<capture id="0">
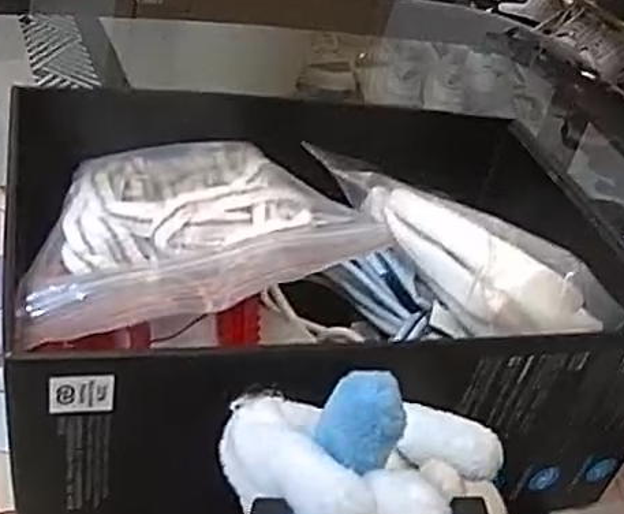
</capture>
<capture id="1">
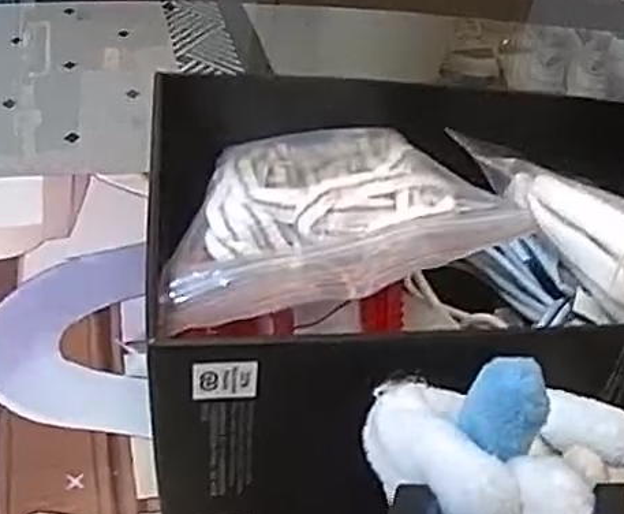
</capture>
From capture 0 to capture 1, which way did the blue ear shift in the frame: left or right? right
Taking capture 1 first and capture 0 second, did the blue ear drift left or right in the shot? left
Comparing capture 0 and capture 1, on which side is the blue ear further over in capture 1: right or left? right
